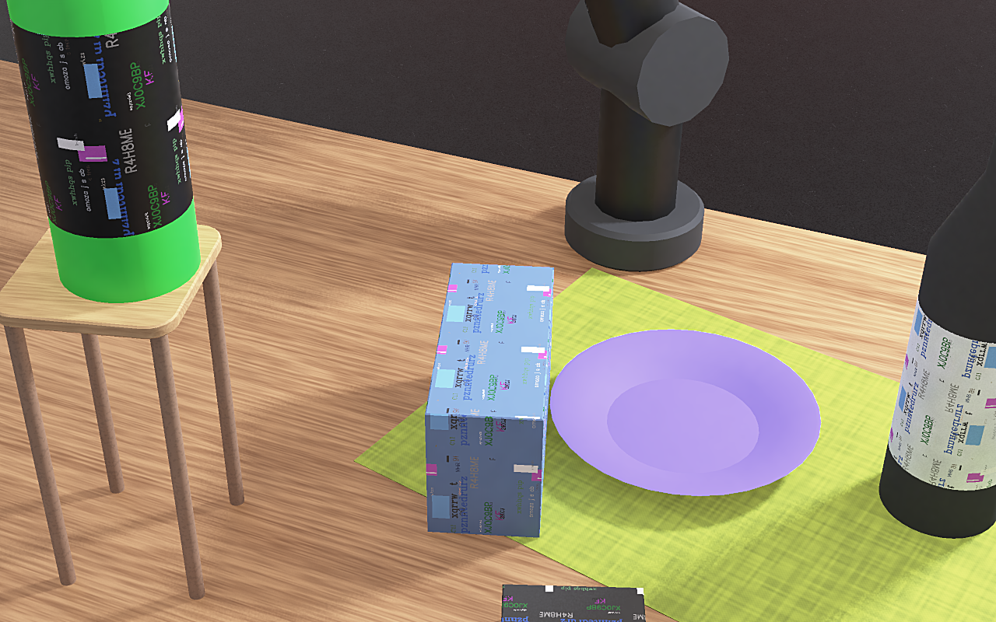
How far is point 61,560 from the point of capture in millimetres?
861

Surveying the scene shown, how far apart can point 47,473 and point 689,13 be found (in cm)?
55.9

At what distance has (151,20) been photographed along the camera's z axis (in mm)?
698

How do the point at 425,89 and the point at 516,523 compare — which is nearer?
the point at 516,523

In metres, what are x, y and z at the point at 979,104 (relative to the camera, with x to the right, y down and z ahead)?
(1.052, -0.452, 3.185)

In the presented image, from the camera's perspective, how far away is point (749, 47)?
342.3cm

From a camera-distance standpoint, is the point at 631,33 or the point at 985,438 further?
the point at 631,33

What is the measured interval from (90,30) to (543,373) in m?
0.349

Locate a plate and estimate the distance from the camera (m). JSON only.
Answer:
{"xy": [685, 412], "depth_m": 1.010}

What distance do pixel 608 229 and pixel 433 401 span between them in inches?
13.08

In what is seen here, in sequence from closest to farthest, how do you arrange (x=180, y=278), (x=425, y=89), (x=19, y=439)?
1. (x=180, y=278)
2. (x=19, y=439)
3. (x=425, y=89)

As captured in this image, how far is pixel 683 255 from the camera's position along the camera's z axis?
1.171 m

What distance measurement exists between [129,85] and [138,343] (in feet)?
1.345

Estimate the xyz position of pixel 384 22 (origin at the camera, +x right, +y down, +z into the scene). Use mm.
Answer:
(-276, -700, 3529)

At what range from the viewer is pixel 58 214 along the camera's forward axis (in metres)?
0.745

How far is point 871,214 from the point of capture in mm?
2785

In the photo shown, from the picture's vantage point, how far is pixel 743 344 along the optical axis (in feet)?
3.450

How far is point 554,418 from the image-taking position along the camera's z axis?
3.209 feet
